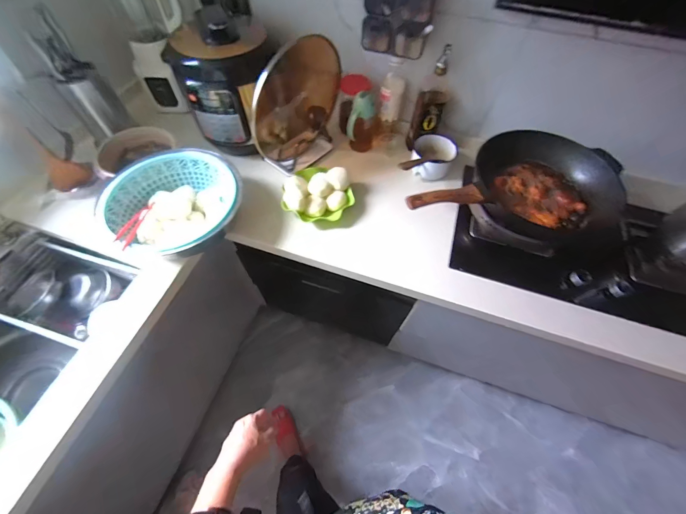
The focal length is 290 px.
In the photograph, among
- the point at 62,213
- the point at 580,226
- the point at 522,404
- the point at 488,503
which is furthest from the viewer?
the point at 522,404

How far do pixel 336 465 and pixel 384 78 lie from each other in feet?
4.845

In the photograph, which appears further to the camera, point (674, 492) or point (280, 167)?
point (674, 492)

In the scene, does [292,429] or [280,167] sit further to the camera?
[292,429]

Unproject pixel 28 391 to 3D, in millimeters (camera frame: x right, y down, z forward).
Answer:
(-948, 406, 876)

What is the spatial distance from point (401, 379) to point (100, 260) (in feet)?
4.109

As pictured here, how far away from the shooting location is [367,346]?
1.440 m

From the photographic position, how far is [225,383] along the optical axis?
1272 millimetres

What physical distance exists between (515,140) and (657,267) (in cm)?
51.5

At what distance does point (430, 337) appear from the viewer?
1.360 meters

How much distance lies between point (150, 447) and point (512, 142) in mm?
1495

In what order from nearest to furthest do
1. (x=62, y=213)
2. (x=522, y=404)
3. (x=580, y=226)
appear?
(x=580, y=226) → (x=62, y=213) → (x=522, y=404)

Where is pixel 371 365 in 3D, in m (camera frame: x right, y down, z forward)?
(0.139, 0.530, 1.416)

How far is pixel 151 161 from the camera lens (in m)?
0.798

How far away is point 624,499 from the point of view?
1236 millimetres

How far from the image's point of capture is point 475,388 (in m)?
1.351

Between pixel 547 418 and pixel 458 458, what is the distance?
0.444 meters

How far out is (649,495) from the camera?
122.7cm

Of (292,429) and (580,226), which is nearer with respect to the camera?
(580,226)

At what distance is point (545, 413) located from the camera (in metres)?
1.305

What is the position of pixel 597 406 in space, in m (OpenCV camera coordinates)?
(1.093, 0.642, 1.247)

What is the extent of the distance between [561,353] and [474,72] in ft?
3.742

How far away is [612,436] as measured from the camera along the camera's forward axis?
1.267 m
